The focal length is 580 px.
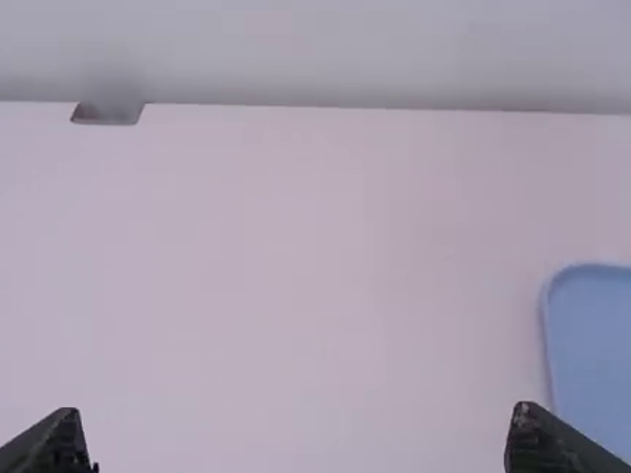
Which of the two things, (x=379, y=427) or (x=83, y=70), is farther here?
(x=83, y=70)

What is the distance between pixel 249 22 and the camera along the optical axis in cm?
48.6

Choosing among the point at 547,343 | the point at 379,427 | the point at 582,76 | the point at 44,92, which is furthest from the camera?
the point at 44,92

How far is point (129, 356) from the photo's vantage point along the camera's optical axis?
1.209ft

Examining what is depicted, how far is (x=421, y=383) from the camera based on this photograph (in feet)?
1.159

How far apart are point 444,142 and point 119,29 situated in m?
0.303

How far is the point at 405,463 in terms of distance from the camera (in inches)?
12.76

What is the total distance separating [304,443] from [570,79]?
388mm

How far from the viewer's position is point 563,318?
1.232 feet

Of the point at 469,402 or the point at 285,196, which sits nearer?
the point at 469,402

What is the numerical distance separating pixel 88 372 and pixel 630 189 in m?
0.416

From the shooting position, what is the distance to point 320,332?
14.84 inches

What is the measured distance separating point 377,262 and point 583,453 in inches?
13.22

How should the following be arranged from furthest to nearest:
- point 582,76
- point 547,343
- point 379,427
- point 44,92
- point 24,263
point 44,92, point 582,76, point 24,263, point 547,343, point 379,427

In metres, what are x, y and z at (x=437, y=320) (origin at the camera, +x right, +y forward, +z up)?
(0.080, 0.380, -0.055)

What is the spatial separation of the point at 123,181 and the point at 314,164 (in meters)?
0.158

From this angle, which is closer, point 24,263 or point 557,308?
point 557,308

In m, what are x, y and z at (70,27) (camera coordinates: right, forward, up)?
(-0.219, 0.500, 0.188)

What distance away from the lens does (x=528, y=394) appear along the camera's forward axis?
0.347 metres

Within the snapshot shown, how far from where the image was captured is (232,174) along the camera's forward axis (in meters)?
0.469

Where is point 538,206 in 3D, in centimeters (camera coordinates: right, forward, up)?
(16.8, 43.9, 2.3)

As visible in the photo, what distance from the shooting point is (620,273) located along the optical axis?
15.49 inches

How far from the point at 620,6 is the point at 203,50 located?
1.134ft
